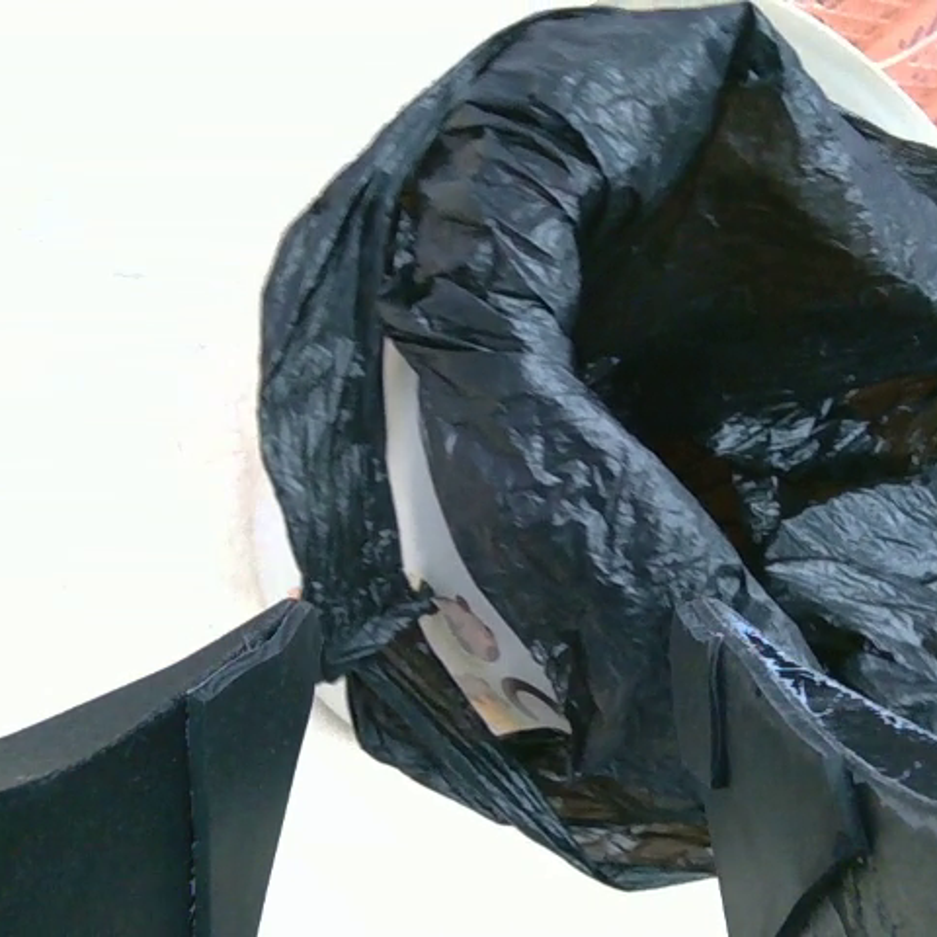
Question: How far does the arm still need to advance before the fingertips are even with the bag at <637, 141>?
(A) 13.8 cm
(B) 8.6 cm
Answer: (B)

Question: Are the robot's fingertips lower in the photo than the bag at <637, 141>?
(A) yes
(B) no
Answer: (A)

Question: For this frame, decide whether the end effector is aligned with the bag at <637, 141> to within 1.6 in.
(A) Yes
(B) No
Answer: (B)

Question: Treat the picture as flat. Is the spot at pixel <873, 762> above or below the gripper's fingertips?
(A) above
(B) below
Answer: (B)

